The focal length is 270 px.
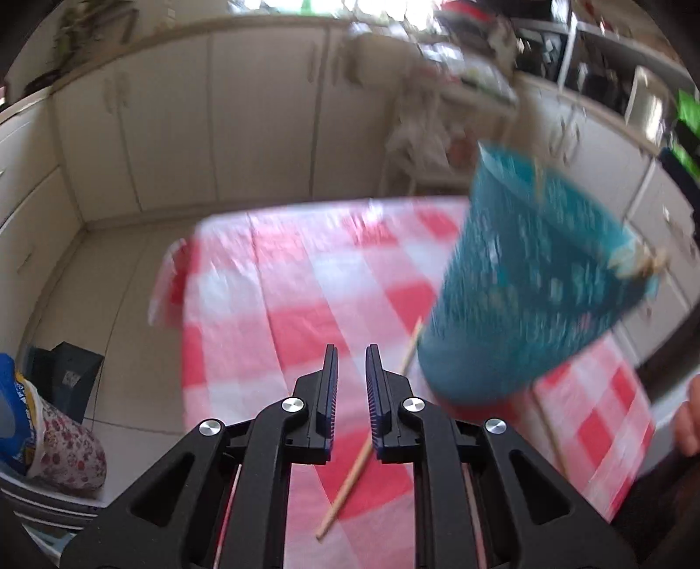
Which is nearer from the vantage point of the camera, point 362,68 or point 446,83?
point 446,83

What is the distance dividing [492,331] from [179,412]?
0.661 meters

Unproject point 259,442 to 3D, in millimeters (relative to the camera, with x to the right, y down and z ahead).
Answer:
(-23, 41, 59)

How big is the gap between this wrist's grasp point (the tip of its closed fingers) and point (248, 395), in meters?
0.084

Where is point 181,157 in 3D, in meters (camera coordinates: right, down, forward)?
(-0.600, -0.459, 0.758)

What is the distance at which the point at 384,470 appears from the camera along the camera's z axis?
0.141 m

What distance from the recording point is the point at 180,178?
2.690 feet

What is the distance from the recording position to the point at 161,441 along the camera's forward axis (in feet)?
1.420

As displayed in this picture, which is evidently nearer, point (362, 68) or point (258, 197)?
point (362, 68)

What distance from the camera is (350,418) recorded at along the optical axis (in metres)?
0.164

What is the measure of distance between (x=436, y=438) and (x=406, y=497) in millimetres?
116

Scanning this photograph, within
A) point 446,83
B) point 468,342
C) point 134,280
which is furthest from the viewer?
point 134,280

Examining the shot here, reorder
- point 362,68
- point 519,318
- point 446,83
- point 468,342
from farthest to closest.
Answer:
1. point 362,68
2. point 446,83
3. point 468,342
4. point 519,318

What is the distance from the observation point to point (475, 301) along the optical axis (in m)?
0.132

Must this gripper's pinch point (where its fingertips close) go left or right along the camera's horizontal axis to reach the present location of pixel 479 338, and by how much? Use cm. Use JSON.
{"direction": "right", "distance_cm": 7.3}

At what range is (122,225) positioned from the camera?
2.837ft

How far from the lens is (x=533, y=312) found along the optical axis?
0.102 m

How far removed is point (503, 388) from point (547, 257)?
100 millimetres

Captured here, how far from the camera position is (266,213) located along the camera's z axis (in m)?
0.302

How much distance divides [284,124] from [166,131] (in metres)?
0.433

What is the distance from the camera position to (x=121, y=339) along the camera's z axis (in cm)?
56.7

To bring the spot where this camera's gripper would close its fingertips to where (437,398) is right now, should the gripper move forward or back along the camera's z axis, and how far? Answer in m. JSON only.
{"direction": "forward", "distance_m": 0.050}

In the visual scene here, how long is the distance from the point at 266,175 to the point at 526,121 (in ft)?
3.335

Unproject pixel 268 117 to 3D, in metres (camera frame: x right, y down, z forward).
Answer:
(-0.263, -0.554, 0.743)

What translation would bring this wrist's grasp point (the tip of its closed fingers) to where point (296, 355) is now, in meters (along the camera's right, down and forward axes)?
(-0.037, 0.017, 0.060)

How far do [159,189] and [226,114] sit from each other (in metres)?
0.408

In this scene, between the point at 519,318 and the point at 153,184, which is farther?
the point at 153,184
